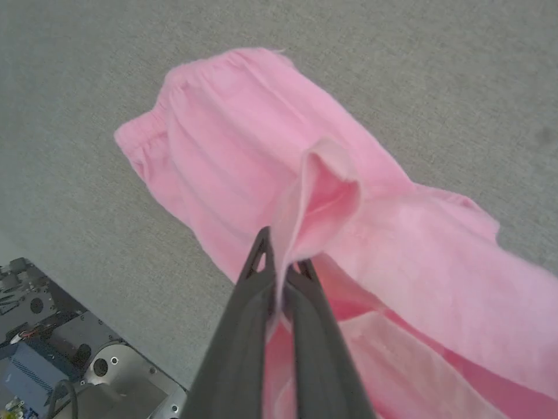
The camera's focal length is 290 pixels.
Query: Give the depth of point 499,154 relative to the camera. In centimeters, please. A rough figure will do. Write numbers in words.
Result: eighteen centimetres
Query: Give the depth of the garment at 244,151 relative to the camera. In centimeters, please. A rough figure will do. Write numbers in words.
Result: fifteen centimetres
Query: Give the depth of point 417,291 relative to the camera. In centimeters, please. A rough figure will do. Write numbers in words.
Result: sixteen centimetres
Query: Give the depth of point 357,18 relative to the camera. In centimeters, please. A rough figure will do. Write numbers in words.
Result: nineteen centimetres
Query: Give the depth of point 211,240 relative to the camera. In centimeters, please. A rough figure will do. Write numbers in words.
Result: seventeen centimetres
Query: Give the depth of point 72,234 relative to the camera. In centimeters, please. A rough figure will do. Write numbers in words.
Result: twenty-one centimetres
